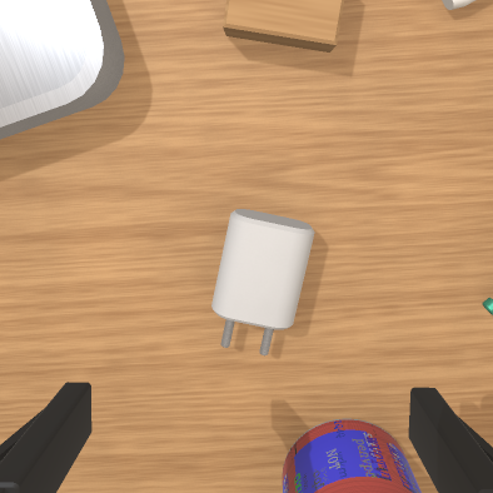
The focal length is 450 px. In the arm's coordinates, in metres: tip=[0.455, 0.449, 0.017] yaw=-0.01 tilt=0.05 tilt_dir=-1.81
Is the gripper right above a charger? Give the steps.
Charger: pixel (262, 273)
Where the gripper would land: (255, 291)
Offset right in the image ≈ 0.003 m
Offset up in the image ≈ 0.008 m
Image right, in the arm's axes = (cos(yaw), sin(yaw)) = (cos(-0.01), sin(-0.01)) = (1.000, -0.010)
Image up, in the arm's axes = (-sin(yaw), cos(yaw)) = (0.010, 1.000)
Move = offset right · image right + offset up · image up = 0.003 · (1.000, -0.010) + 0.008 · (0.010, 1.000) = (0.003, 0.008) m
Target = tip + move = (0.455, 0.449) + (0.003, 0.008) = (0.458, 0.457) m
Length of the move = √(0.003² + 0.008²) = 0.009 m
Lined up (within 0.02 m)? 0.009 < 0.02, so yes
